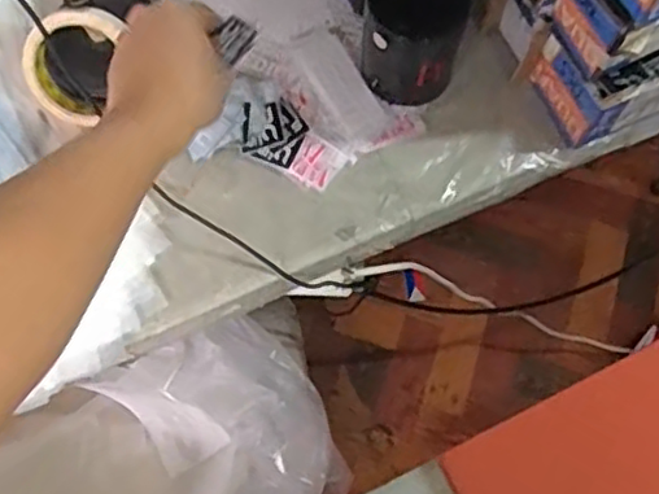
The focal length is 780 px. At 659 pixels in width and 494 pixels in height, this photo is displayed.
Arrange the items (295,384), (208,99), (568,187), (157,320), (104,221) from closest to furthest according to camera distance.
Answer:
1. (104,221)
2. (208,99)
3. (157,320)
4. (295,384)
5. (568,187)

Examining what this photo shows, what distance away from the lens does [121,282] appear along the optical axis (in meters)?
0.620

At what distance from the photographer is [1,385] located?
32.7 centimetres

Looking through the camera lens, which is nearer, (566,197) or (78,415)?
(78,415)

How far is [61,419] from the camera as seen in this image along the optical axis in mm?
998

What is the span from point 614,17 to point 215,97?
0.275m

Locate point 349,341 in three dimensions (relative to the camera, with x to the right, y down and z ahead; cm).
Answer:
(3.6, 16.7, 136.4)

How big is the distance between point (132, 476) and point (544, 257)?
862 mm

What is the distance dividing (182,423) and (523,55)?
611 millimetres

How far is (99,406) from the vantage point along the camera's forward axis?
1.023 meters

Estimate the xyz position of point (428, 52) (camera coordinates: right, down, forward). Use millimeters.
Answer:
(79, -155, 617)

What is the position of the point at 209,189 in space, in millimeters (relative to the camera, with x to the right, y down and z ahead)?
(-101, -48, 664)

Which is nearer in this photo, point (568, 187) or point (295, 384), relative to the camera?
point (295, 384)

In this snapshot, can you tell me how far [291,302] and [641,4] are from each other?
0.869 m

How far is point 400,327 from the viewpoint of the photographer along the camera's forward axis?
137.6 cm

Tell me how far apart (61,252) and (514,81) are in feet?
1.417

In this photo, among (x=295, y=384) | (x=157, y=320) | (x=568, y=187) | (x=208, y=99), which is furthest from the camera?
(x=568, y=187)

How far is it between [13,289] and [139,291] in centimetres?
27.3

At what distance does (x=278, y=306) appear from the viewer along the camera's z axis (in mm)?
1246

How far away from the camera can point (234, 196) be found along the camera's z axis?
25.99 inches

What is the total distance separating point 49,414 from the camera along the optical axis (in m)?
1.002

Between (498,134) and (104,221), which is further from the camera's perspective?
(498,134)

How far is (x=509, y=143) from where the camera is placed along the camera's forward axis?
65.5 centimetres
